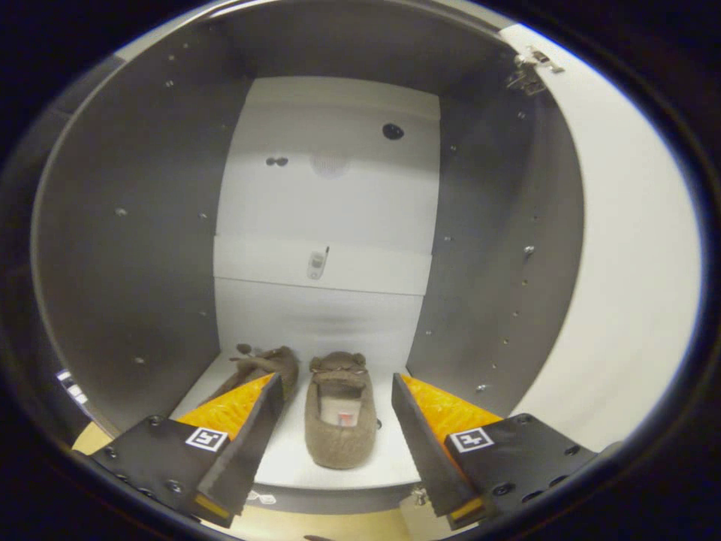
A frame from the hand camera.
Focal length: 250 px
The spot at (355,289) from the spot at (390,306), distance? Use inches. 2.7 in
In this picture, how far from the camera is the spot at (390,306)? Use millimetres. 397 mm
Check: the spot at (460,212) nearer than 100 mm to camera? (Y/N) N
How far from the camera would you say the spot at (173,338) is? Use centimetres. 21.4 cm
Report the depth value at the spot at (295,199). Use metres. 0.348 m
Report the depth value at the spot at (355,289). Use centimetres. 38.2 cm
